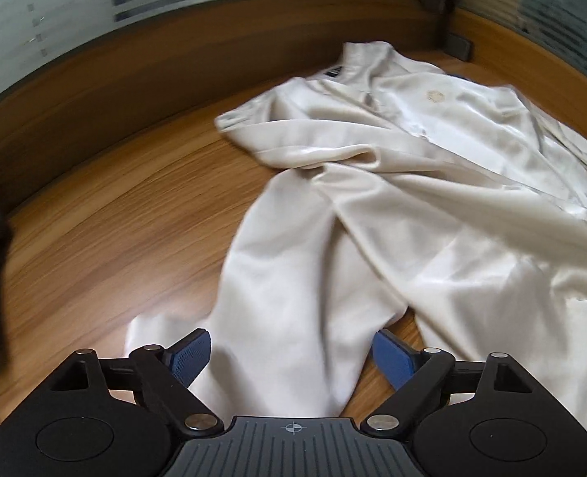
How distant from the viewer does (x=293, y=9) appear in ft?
1.083

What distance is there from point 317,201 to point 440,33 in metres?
0.599

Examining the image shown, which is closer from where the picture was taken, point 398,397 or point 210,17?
point 398,397

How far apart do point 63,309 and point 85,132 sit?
0.208 metres

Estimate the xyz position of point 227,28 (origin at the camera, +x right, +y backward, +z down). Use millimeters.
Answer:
(-81, -305, -257)

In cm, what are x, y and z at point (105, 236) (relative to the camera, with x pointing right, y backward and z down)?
(-16.8, -23.7, -0.4)

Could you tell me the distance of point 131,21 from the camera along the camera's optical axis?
0.235 m

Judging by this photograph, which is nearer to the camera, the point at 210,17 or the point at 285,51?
the point at 210,17

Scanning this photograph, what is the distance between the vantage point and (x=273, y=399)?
5.88 inches

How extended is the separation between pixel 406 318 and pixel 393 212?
8.2cm

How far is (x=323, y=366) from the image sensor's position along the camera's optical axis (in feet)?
0.528

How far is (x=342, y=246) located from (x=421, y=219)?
6.9 cm

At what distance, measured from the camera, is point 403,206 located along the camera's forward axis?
227 millimetres

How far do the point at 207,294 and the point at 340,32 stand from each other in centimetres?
43.0

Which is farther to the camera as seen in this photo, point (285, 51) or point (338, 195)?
point (285, 51)

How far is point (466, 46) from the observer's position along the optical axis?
0.501 m

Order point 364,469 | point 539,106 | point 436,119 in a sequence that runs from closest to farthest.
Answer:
point 364,469
point 436,119
point 539,106

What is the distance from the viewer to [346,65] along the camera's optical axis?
0.412 meters

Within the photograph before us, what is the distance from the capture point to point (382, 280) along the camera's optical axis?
0.665ft

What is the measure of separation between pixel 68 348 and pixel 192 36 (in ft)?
1.118

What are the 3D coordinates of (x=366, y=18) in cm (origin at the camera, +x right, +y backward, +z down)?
(11.8, -40.1, -36.5)

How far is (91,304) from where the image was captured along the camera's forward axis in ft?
0.646

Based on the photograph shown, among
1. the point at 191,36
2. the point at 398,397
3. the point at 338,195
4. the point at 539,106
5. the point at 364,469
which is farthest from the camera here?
the point at 539,106
